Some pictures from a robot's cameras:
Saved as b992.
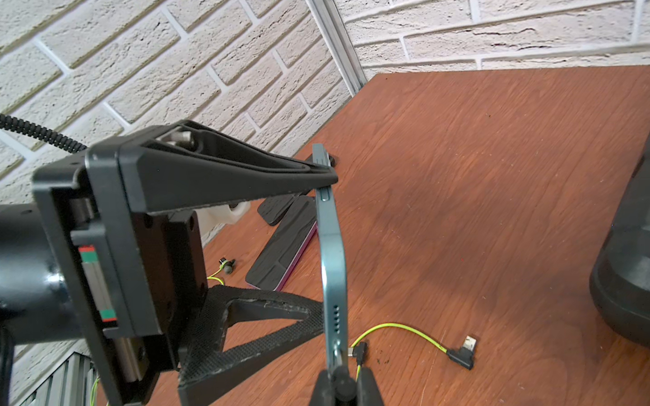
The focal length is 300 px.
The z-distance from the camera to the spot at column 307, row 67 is 0.65 meters.
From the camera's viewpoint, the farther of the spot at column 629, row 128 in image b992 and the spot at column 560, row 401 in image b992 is the spot at column 629, row 128 in image b992.
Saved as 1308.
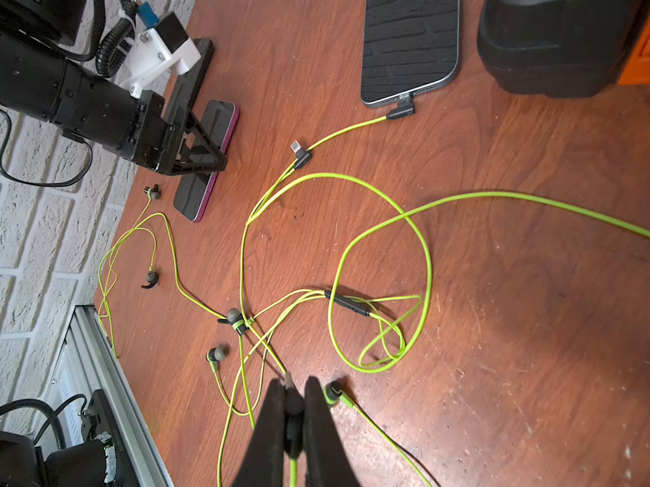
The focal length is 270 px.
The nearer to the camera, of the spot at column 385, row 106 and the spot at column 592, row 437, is the spot at column 592, row 437.
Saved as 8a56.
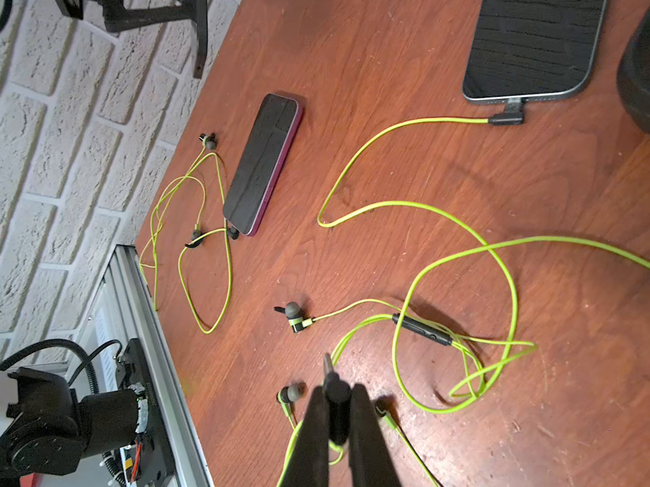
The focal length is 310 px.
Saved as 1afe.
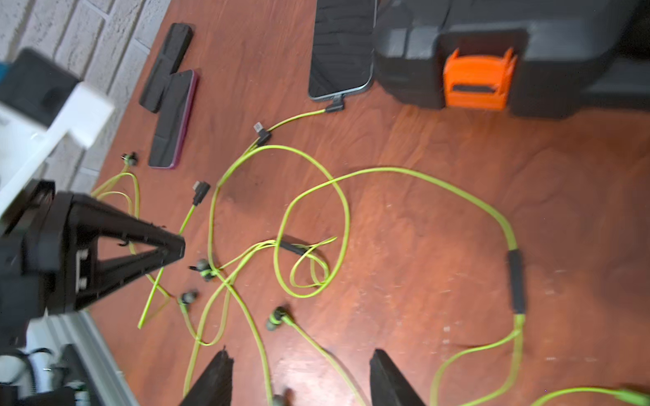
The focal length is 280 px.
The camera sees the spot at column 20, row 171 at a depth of 0.14 meters.
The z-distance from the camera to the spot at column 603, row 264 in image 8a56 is 0.14 meters.
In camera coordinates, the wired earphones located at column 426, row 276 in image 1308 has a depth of 0.18 meters.
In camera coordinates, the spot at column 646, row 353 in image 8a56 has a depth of 0.13 meters.
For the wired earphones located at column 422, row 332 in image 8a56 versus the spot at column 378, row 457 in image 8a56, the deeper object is the wired earphones located at column 422, row 332 in image 8a56.
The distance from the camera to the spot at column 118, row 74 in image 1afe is 0.52 meters.
